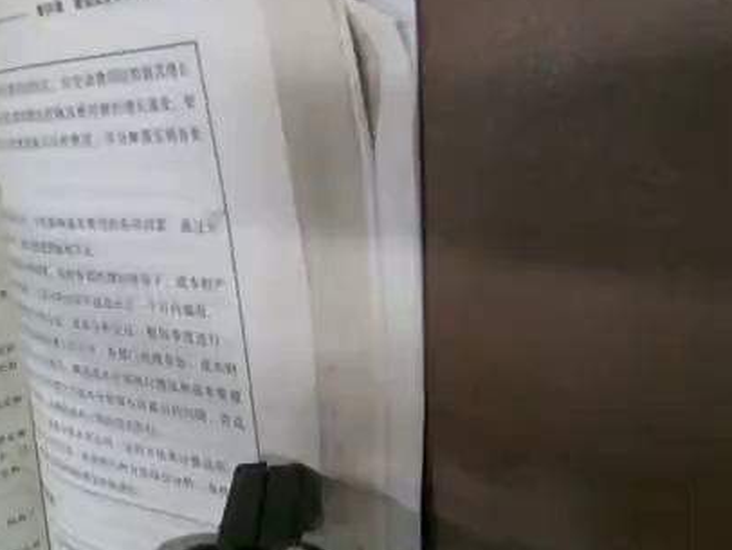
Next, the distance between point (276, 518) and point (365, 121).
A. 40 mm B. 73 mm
B
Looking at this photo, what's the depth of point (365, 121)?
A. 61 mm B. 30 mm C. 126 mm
C
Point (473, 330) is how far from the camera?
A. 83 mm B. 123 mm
B
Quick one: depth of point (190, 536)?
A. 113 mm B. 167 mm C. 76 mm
B
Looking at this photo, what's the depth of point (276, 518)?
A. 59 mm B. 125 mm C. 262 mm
B
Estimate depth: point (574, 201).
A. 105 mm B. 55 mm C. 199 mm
A
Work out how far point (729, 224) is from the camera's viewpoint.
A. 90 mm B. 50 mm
A
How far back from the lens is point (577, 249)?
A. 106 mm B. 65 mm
A
